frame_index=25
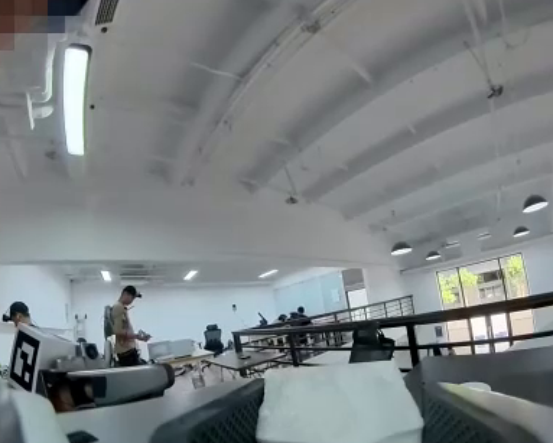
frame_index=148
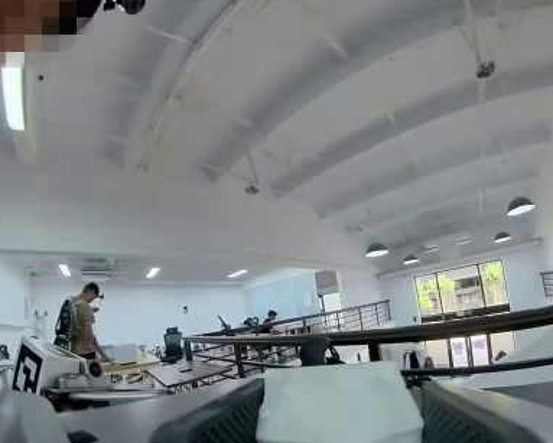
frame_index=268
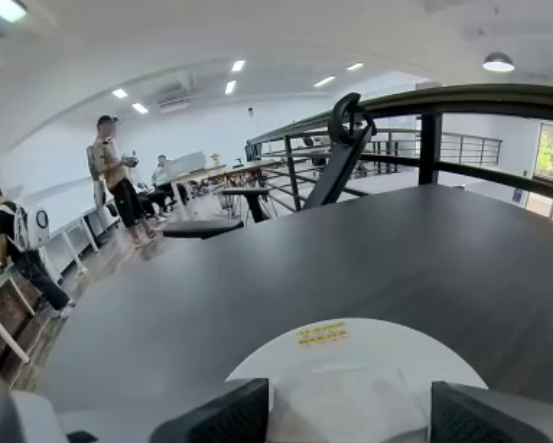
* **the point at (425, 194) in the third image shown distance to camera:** 44 centimetres
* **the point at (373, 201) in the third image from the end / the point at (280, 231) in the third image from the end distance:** 265 centimetres
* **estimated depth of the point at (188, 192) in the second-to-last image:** 406 centimetres
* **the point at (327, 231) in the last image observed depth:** 33 centimetres
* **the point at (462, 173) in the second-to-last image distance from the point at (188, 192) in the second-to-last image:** 564 centimetres
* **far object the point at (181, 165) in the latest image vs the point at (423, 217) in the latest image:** the point at (181, 165) in the latest image
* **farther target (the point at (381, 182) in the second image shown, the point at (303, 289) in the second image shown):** the point at (303, 289) in the second image shown
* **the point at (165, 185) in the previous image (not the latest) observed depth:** 384 centimetres
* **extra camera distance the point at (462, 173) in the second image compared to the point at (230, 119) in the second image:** 72 centimetres
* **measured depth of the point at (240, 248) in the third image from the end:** 423 centimetres
